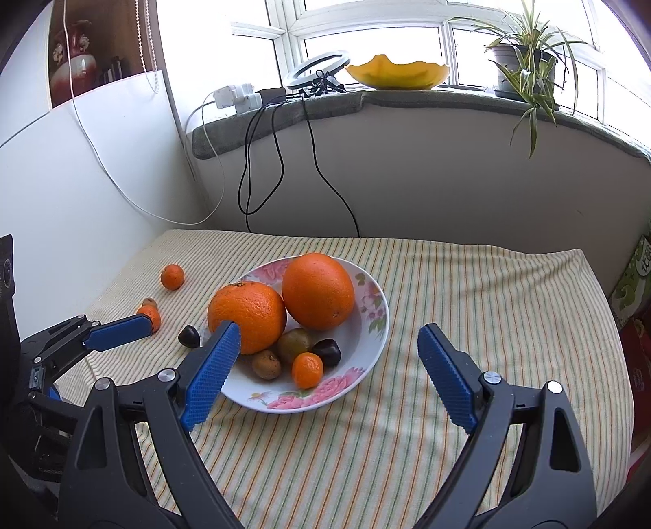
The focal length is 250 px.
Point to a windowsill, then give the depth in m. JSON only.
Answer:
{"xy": [407, 102], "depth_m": 0.327}

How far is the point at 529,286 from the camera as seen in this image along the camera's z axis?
216 mm

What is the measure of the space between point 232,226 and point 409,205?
17.03 inches

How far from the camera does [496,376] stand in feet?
0.21

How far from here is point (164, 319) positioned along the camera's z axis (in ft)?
0.92

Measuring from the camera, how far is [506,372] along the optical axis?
0.16 m

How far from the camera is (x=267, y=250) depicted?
14.25 inches

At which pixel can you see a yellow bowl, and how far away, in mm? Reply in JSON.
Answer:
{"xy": [397, 73], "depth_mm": 304}

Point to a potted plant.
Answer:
(525, 61)

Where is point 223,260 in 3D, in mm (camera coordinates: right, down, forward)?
(-157, 5, 358)

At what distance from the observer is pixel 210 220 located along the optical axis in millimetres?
631

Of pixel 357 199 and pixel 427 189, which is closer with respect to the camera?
pixel 427 189

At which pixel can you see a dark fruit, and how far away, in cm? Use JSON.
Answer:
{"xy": [189, 336], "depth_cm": 23.3}

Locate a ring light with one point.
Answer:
(317, 69)

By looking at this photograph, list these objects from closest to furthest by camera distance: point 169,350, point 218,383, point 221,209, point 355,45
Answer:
point 218,383 < point 169,350 < point 221,209 < point 355,45

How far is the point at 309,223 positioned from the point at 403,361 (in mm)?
385

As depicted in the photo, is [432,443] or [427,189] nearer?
[432,443]

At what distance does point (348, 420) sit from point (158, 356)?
0.739 feet

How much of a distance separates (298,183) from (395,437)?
44.3 cm

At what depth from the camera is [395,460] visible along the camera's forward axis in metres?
0.13

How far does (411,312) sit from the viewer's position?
0.24m

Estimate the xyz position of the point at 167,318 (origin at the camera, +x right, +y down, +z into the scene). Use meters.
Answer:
(-0.214, 0.082, 0.282)
